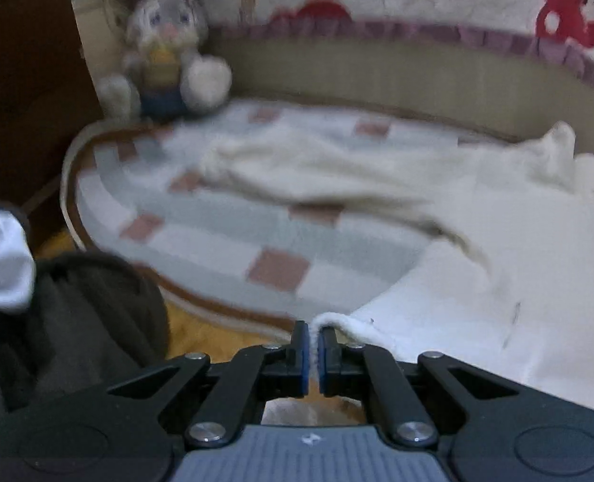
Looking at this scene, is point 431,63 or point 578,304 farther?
point 431,63

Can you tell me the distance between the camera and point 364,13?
0.58m

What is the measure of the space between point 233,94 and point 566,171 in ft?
2.67

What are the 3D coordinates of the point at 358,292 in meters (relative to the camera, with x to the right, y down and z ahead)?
(0.071, 0.059, 0.403)

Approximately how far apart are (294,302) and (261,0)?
0.68m

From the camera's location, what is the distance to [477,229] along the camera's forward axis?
0.44 m

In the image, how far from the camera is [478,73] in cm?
54.0

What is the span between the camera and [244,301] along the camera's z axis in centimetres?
41.3

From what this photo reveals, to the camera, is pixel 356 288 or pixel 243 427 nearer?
pixel 243 427

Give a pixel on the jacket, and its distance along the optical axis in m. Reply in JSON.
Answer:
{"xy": [518, 262], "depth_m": 0.396}

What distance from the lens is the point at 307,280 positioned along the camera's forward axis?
16.72 inches

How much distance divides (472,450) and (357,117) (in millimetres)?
762

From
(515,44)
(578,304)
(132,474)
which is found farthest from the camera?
(515,44)

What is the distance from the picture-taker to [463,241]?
43.1 cm

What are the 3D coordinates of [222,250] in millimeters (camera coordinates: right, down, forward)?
(-102, 13, 476)

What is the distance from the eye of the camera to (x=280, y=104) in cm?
82.0

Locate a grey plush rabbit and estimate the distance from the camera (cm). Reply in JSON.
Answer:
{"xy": [167, 58], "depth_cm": 70.9}

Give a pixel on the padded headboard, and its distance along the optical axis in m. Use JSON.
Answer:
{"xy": [400, 77], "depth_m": 0.640}

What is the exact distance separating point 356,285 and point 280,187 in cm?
20.9

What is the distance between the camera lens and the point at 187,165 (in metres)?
0.65
